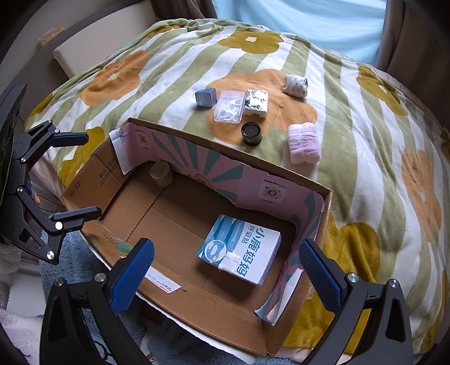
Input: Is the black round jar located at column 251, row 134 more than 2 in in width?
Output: no
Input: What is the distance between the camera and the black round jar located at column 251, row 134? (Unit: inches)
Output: 10.3 in
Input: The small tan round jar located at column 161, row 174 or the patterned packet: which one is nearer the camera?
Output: the small tan round jar
